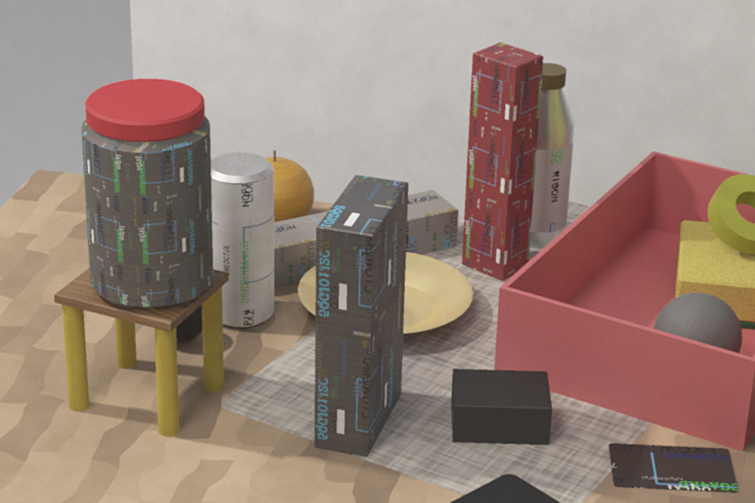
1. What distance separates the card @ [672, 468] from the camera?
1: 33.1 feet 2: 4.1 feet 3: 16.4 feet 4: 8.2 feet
2
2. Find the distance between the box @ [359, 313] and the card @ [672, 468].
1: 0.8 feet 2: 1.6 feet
1
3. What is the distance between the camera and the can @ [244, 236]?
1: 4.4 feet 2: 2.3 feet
1
